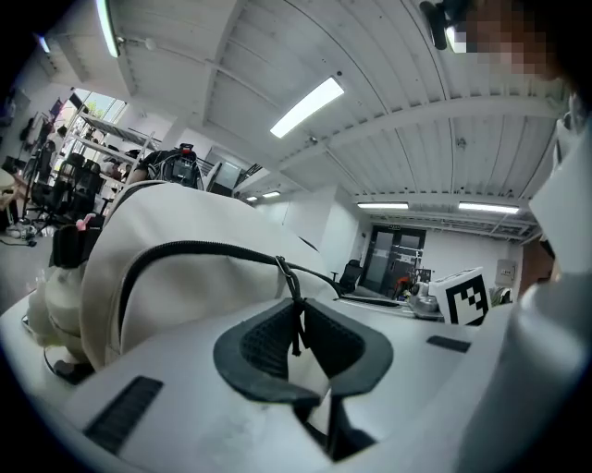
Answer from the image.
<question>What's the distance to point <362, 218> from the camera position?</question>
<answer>Roughly 4.261 metres.</answer>
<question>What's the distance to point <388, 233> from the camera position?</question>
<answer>Roughly 4.358 metres.</answer>
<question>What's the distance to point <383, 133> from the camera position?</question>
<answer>Roughly 1.546 metres.</answer>
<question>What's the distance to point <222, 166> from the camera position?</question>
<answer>Roughly 6.262 metres.</answer>
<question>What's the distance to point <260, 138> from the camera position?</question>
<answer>Roughly 2.543 metres.</answer>
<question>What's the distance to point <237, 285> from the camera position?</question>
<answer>Roughly 0.115 metres.</answer>
